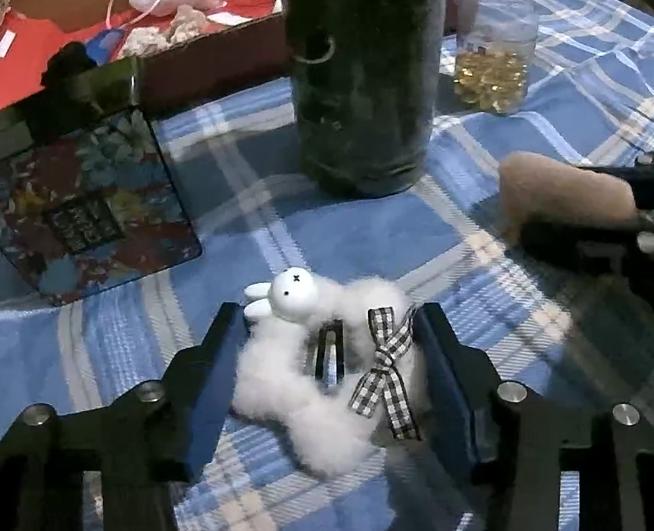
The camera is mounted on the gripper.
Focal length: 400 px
- Give me the depth of point [494, 377]. (in centimeters) Leave out the unit.
= 8.5
- Check whether the distance from the camera to point [630, 103] is below 40 centimetres. Reply YES or NO.
= YES
- Compute the depth of point [42, 148] in camera coordinates. (in centimeters) Leave out the unit.
= 8.7
- Work out how far point [444, 135] is from the camera's viewpoint. (in centimeters) Leave out the unit.
= 17.9
